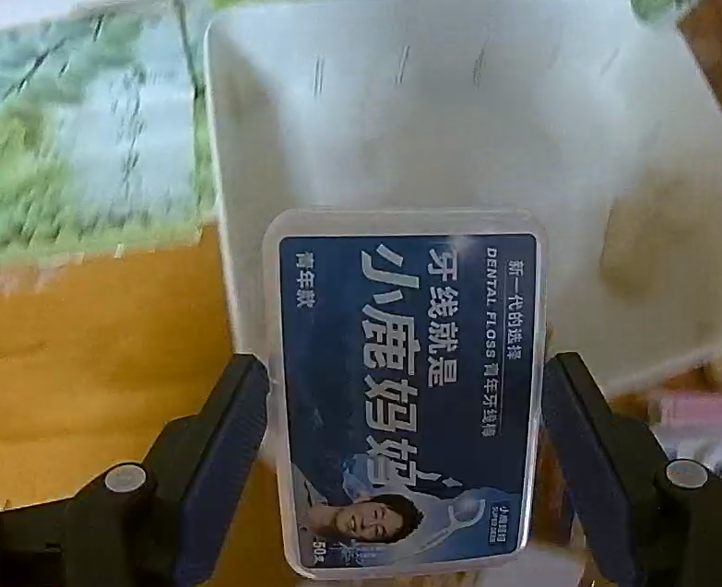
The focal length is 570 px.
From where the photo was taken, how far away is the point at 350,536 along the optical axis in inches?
4.73

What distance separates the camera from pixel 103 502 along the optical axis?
75 mm

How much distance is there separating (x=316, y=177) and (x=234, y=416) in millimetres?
266

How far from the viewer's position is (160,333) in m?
0.312

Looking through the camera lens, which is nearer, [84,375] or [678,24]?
[84,375]

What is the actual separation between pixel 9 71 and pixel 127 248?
0.459ft

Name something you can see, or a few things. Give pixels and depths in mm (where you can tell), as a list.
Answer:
- clear dental floss box (408, 396)
- wooden table (31, 386): 292 mm

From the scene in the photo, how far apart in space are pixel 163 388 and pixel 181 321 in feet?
0.132

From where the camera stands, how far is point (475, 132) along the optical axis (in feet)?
1.216

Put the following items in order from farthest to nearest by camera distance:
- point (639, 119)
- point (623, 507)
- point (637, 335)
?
point (639, 119) > point (637, 335) > point (623, 507)

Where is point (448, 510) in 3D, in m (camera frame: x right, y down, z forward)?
(0.019, 0.049, 0.120)

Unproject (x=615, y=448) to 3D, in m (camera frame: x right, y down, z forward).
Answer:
(0.040, 0.026, 0.083)

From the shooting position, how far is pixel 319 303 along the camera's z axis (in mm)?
110

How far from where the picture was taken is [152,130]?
0.345m

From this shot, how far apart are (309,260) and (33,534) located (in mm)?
72

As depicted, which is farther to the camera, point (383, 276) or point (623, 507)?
point (383, 276)

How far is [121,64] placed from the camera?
0.311 meters

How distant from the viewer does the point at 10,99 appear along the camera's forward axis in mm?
312
